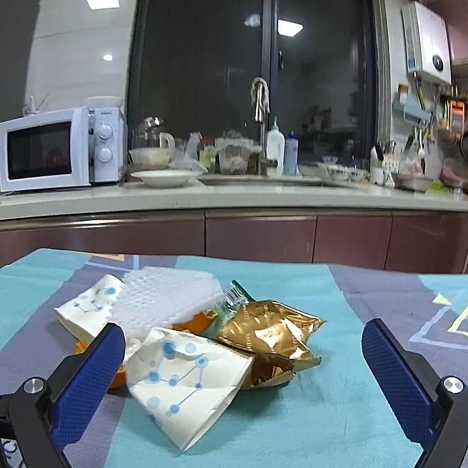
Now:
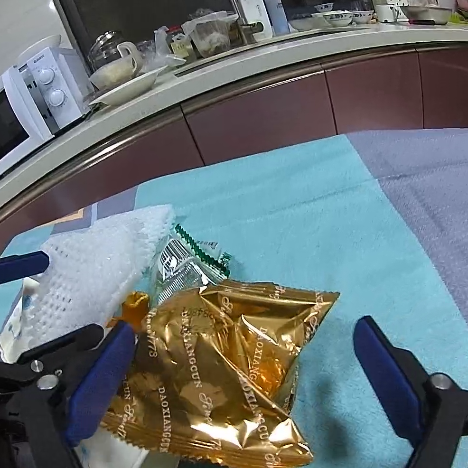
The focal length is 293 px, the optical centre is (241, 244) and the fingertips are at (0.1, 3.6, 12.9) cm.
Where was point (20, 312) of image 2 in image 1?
[102, 302]
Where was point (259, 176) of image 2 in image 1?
[269, 276]
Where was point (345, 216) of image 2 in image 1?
[321, 305]
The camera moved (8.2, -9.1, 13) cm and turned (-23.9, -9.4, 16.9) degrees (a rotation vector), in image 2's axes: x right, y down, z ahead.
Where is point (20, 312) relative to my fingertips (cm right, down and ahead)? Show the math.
In image 1: (102, 302)
Lens distortion: too large to triangulate
Depth ≈ 20.1 cm
Right of the camera ≈ -19.9 cm
Down from the camera ≈ 6.1 cm
Offset = (right, down, depth) − fingertips = (-19.9, 6.1, 20.1) − (0.1, 3.6, 12.9) = (-20.0, 2.5, 7.2) cm
Between the fingers? no
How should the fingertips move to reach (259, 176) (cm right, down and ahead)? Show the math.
In image 1: (269, 276)
Lens distortion: small
With the camera's turn undone = (269, 276) rotated by (23.9, 9.4, -16.9) degrees = (311, 133)
Disparity in x = 311 − 259 = 52 px
Pixels from centre = 311 − 241 = 70 px
Depth = (focal length × move right − pixels from centre × move ahead) / disparity = (293 × 8.2 − 70 × 13) / 52 = (2402.6 − 910) / 52 = 1492.6 / 52 = 28.7 cm
Right of the camera = (x − centre x) × depth / focal length = (259 − 241) × 28.7 / 293 = 1.8 cm
Down from the camera = (y − centre y) × depth / focal length = (176 − 244) × 28.7 / 293 = -6.7 cm
Offset = (right, down, depth) − fingertips = (1.8, -6.7, 28.7) − (0.1, 3.6, 12.9) = (1.7, -10.3, 15.8) cm
Between the fingers? no
